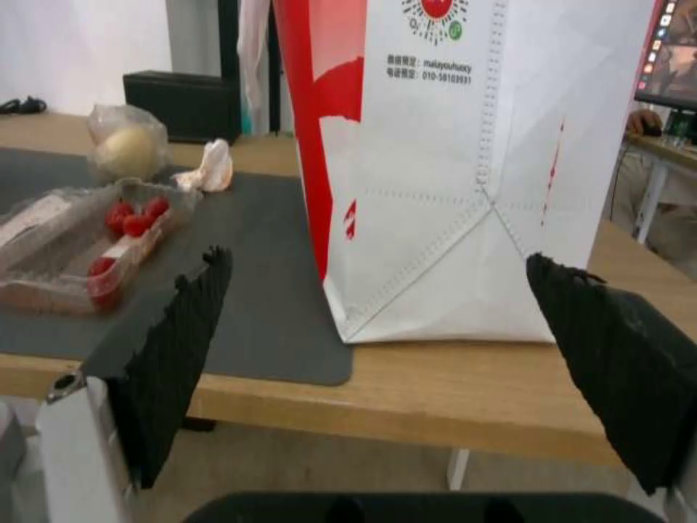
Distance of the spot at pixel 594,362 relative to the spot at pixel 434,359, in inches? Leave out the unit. 7.8
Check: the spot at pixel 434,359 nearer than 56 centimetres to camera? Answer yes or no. Yes
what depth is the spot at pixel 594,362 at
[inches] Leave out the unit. 3.7
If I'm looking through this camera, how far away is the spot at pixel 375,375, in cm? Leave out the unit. 27.0
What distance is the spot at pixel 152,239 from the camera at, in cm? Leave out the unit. 37.2
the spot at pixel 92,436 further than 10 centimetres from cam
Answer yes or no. No
